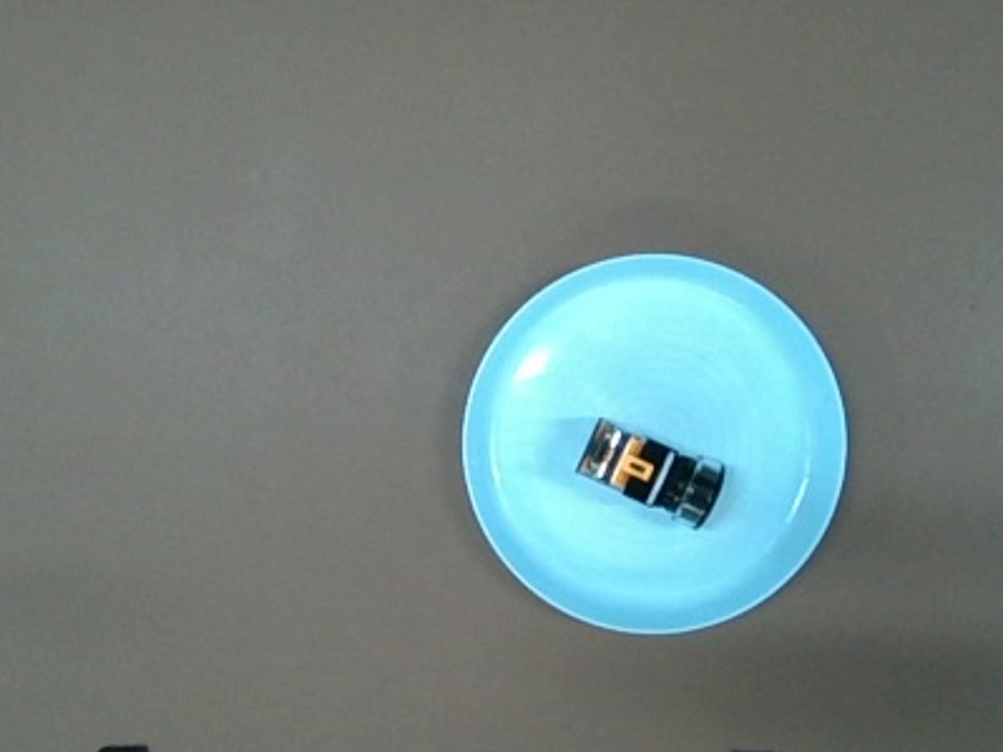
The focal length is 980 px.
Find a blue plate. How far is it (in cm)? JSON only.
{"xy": [674, 348], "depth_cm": 48.6}
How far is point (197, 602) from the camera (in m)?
0.521
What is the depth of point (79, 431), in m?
0.524
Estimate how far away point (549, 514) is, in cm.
49.6
